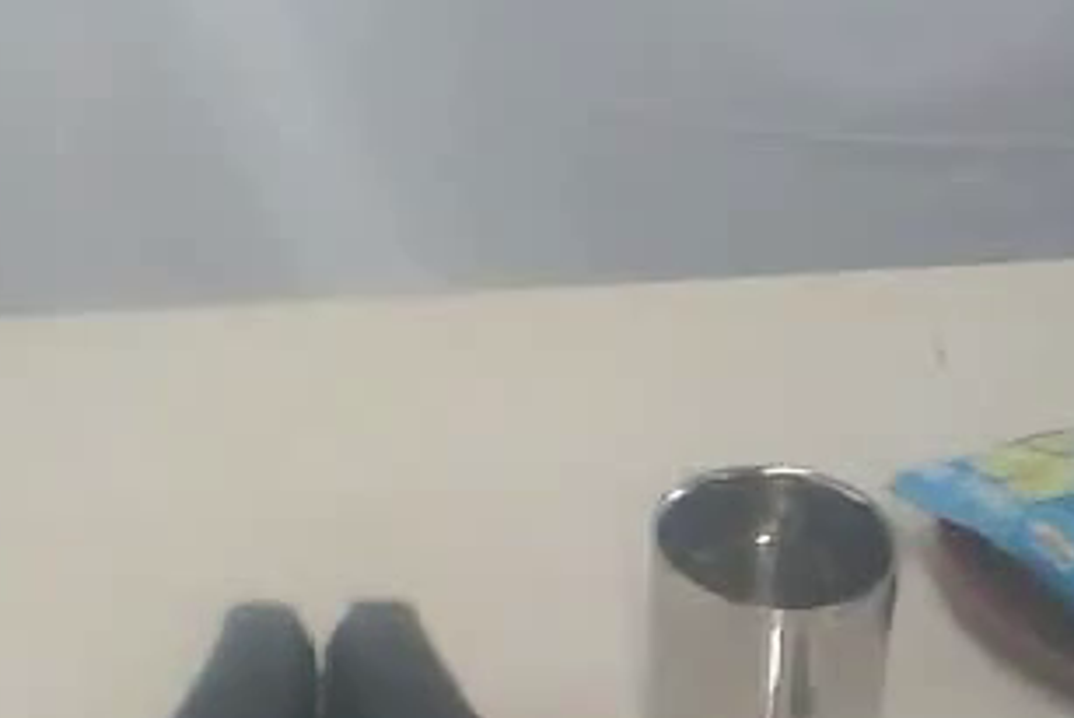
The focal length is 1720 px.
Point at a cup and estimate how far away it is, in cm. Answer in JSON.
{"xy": [774, 562], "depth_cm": 51.4}
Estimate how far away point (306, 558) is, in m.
0.628
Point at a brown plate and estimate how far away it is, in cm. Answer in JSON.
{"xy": [991, 590], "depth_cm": 55.9}
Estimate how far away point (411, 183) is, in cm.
115.8
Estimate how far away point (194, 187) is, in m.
1.150
